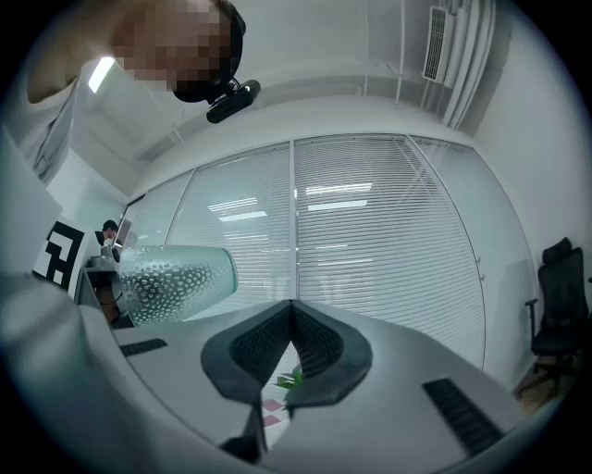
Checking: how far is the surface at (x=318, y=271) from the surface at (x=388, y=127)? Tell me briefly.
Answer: Looks like 58.7 in.
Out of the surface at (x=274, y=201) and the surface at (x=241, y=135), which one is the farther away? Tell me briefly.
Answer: It's the surface at (x=241, y=135).
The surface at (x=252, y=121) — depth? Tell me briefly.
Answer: Approximately 58.3 in.
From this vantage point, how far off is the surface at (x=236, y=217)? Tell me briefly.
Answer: That's 34.5 in.
